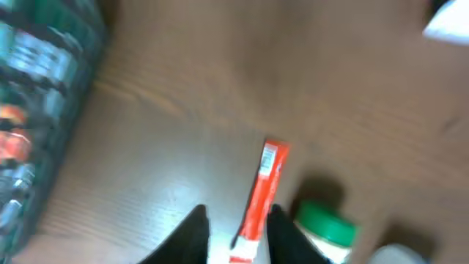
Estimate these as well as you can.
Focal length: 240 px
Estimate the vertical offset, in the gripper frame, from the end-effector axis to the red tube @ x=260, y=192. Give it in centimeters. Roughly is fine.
Shift 13 cm down.
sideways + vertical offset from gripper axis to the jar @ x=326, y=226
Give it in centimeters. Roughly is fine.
Go 9 cm to the right and 12 cm down.
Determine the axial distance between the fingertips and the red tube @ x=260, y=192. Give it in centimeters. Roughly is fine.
Close to 16 cm.
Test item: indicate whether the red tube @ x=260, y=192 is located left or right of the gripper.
That's right.
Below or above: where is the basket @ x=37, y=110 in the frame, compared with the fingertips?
The basket @ x=37, y=110 appears above the fingertips in the frame.
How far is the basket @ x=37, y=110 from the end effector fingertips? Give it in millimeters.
About 245 mm straight-line.
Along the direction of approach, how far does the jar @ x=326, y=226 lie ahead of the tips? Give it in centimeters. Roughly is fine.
Approx. 11 cm.
